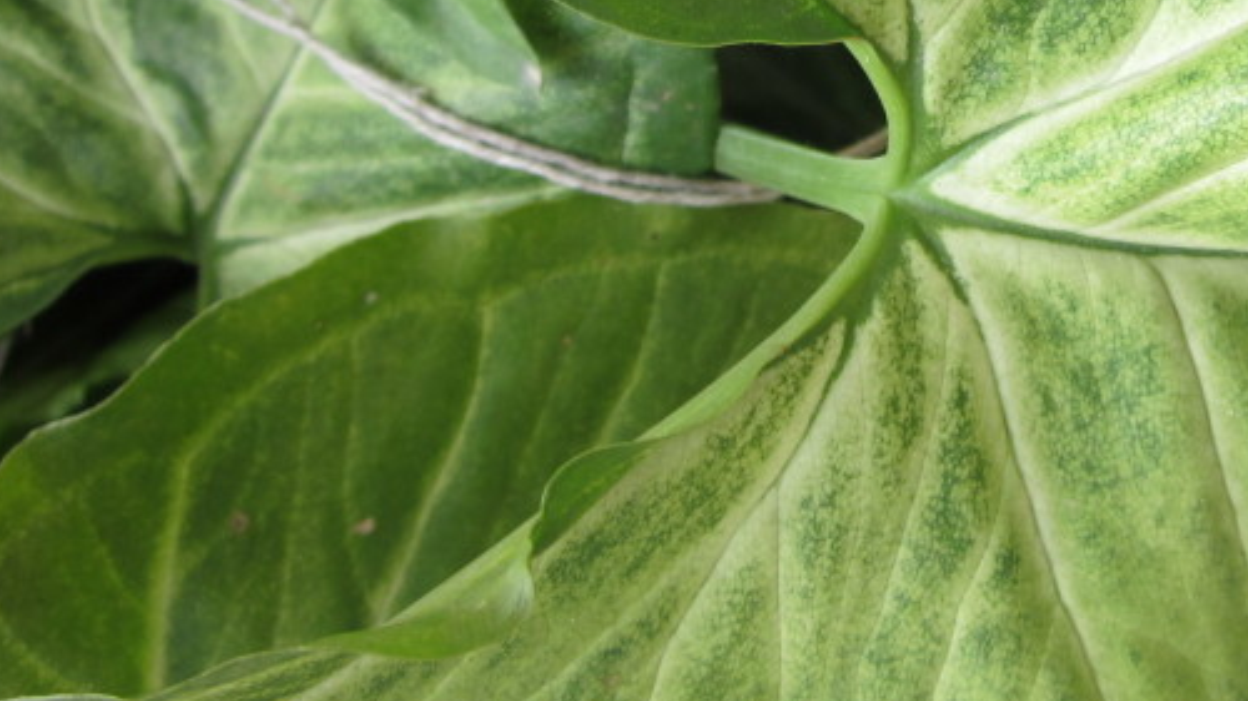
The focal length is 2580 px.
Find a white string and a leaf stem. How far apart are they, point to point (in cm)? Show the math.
White string: at (348, 71), depth ~ 17.4 cm
Leaf stem: at (807, 170), depth ~ 16.3 cm
Gap across the image ~ 3.2 cm
Depth gap = 17.4 - 16.3 = 1.1 cm
Straight-line distance = sqrt(gap across the image**2 + depth gap**2) = sqrt(3.2**2 + 1.1**2) = 3.4 cm
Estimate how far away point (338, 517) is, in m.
0.164
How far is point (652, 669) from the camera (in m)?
0.152
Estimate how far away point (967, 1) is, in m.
0.150
